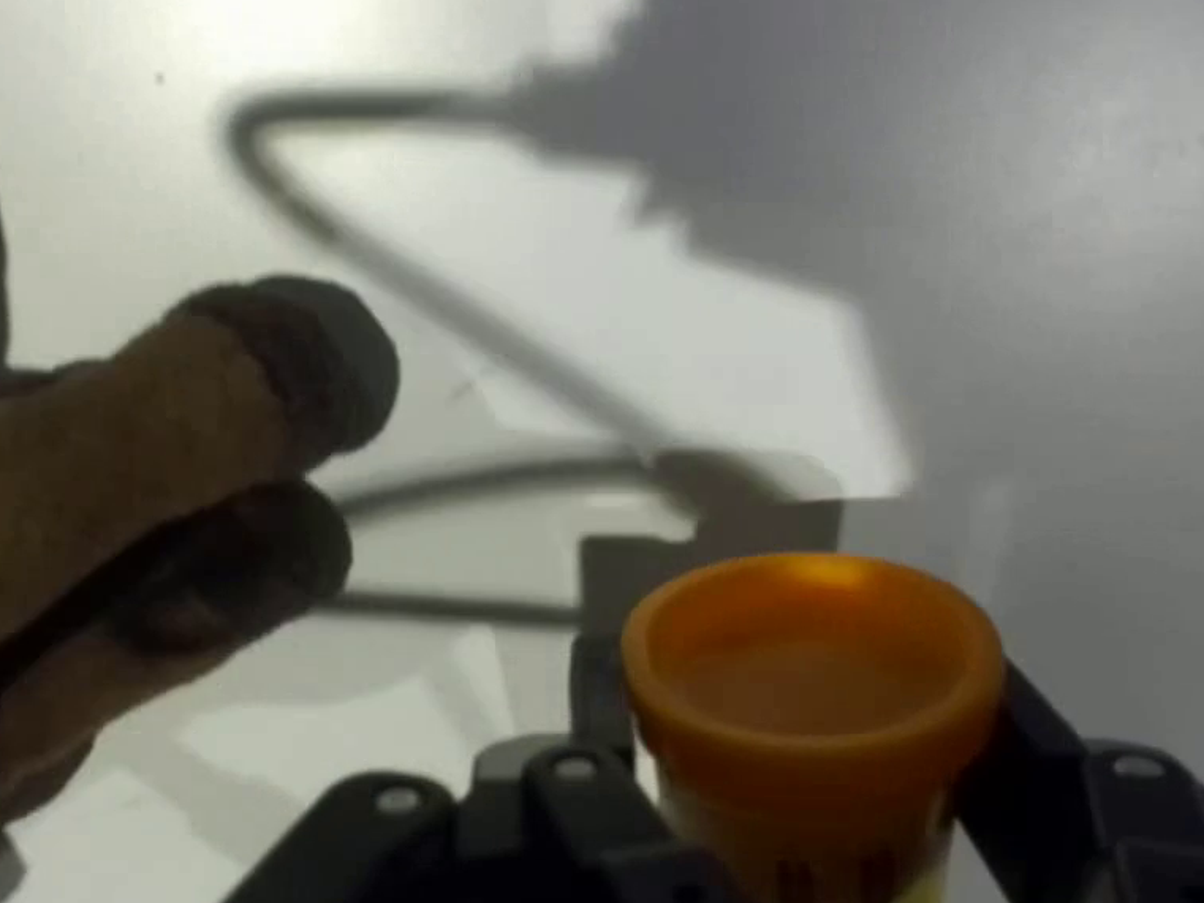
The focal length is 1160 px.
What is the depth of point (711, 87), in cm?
18.1
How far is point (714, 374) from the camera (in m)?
0.200
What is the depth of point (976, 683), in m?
0.148
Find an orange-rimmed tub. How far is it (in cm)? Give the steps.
Location: (818, 796)
Endpoints: (630, 698), (956, 791)
Size in pixels = sqrt((956 - 630)^2 + (791 - 698)^2) = 339 px
Physical size ≈ 4.1 cm
Distance = focal length * physical size / size in pixels = 1160 * 4.1 / 339 = 14.0 cm
